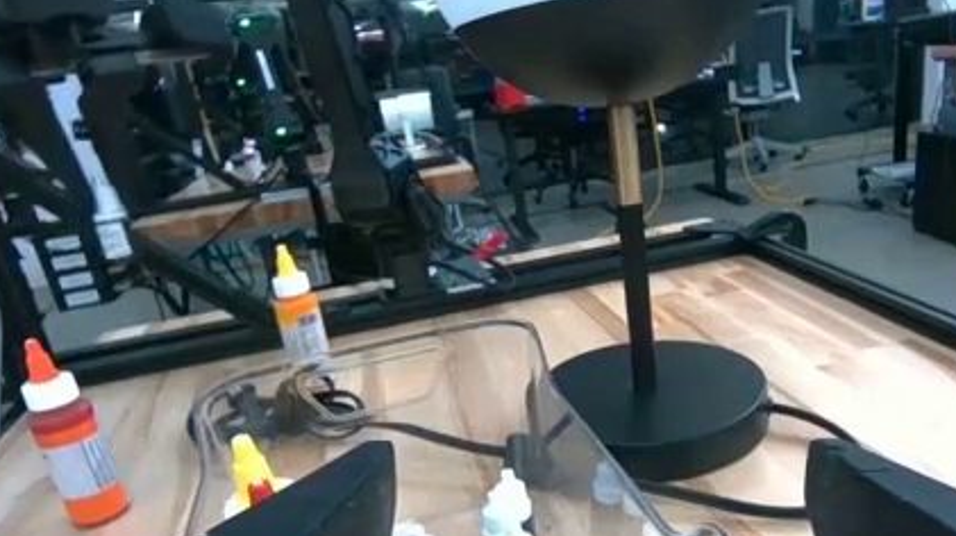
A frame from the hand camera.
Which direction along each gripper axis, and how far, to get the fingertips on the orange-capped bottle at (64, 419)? left by 11.9 inches, then down by 5.1 inches, then forward by 11.8 inches
